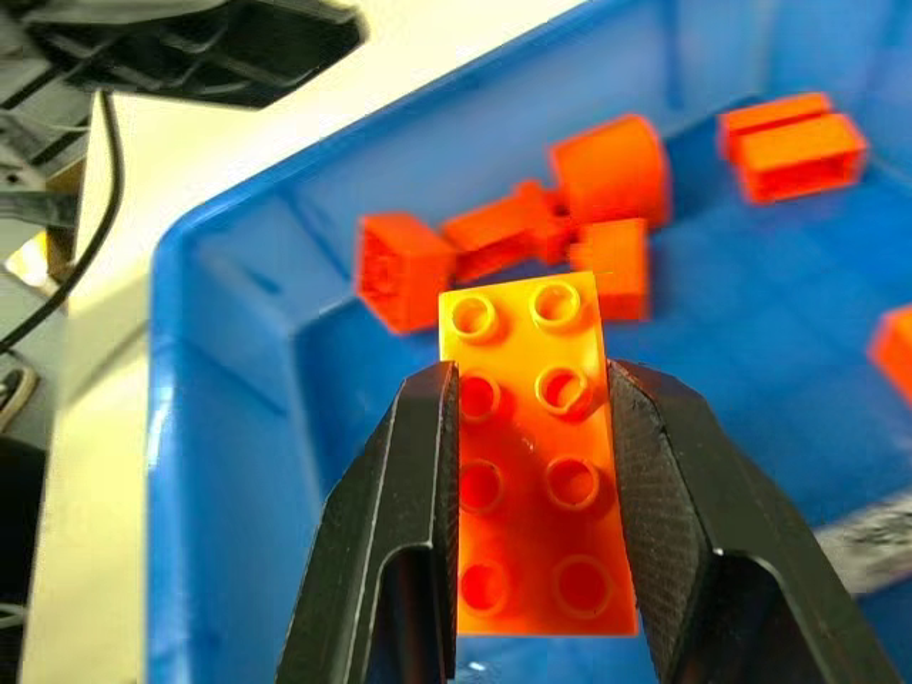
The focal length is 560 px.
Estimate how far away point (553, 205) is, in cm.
19.8
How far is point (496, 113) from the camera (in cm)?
19.9
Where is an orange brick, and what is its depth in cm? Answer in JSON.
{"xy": [536, 485], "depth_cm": 9.1}
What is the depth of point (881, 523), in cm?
12.4
